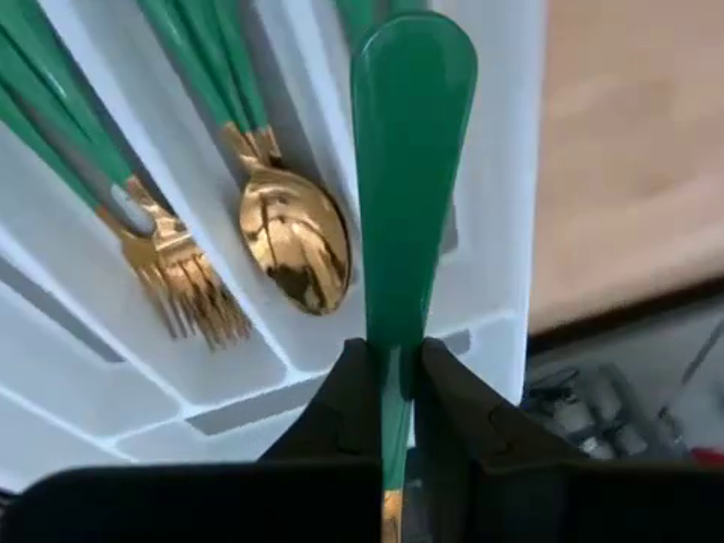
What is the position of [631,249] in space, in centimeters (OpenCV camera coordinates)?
(17.5, -1.4, 32.5)

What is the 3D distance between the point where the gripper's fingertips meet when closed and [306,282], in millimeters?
97

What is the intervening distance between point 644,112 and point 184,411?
0.27 metres

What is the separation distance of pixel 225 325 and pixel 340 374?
0.17 meters

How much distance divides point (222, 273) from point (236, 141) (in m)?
0.05

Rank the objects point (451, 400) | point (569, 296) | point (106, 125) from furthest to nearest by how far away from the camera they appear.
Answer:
point (569, 296) > point (106, 125) > point (451, 400)

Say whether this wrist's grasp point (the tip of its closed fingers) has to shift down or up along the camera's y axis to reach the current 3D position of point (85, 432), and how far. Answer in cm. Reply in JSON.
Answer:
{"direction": "down", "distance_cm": 6.5}

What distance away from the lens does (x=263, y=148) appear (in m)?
0.18

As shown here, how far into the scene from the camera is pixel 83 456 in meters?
0.26

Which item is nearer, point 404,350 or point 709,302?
point 404,350

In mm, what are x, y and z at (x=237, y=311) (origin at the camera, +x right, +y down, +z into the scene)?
(-60, 19, 230)

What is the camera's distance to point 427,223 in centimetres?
8.8

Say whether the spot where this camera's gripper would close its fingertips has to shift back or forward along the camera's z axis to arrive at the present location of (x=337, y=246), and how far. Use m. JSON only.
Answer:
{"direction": "forward", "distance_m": 0.087}

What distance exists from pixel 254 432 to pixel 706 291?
35.5cm

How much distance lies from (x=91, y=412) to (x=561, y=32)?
0.940 ft

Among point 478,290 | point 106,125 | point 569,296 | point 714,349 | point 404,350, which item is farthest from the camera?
point 714,349

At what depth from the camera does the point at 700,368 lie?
1.383ft

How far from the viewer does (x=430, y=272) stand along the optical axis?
0.09 metres

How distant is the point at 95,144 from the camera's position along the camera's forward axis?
6.68 inches

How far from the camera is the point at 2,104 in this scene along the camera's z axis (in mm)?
150

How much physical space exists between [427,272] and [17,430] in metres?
0.25

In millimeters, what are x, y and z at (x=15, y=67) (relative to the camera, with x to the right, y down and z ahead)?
(-108, -63, 144)

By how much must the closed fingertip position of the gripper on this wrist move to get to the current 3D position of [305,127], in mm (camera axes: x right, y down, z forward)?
(-27, -73, 72)

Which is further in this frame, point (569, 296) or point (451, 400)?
point (569, 296)

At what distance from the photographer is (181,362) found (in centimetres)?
23.8

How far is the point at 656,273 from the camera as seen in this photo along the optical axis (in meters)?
0.35

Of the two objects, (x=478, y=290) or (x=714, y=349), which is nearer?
(x=478, y=290)
